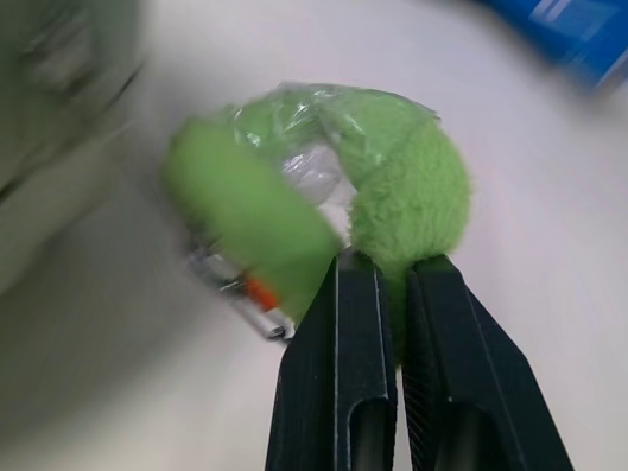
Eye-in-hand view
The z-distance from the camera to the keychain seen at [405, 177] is 8.9 cm.
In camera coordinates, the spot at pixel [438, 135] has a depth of 9.8 cm.
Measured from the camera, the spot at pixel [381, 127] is 9.5 cm away.
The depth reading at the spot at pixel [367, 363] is 6.3 cm.
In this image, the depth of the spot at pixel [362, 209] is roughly 9.1 cm.
